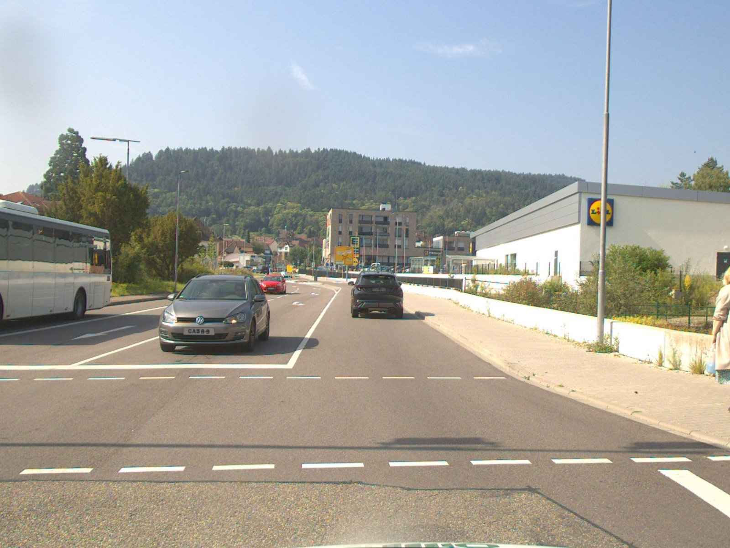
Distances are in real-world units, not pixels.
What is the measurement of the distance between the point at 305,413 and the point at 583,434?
296 centimetres

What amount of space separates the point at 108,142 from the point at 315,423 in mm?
52533

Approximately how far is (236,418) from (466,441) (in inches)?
100

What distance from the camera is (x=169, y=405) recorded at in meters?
8.73

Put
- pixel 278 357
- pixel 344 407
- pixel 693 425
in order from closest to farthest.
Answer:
pixel 693 425 < pixel 344 407 < pixel 278 357

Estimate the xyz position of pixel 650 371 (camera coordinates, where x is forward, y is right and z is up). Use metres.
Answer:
(11.13, 4.38, -1.43)

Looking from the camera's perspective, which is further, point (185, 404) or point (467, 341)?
point (467, 341)

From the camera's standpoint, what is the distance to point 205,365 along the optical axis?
40.1 feet

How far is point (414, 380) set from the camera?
10.6 m

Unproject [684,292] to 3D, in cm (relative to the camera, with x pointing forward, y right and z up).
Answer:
(4323, 1912, -107)

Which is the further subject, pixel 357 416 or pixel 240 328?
pixel 240 328

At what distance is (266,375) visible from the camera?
1119 cm

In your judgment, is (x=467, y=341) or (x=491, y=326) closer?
(x=467, y=341)

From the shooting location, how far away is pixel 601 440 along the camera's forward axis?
22.4 feet

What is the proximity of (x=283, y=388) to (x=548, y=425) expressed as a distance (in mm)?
3814

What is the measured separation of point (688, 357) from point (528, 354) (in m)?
2.96

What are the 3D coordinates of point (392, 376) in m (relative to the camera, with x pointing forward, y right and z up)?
(11.07, 0.41, -1.47)

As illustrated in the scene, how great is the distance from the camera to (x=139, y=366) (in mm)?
12130

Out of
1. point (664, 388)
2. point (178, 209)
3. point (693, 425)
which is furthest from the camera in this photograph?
point (178, 209)

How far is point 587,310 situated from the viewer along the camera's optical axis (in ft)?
62.9

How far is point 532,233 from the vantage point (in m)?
73.3

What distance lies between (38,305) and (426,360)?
1248 centimetres

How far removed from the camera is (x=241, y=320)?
46.9 ft
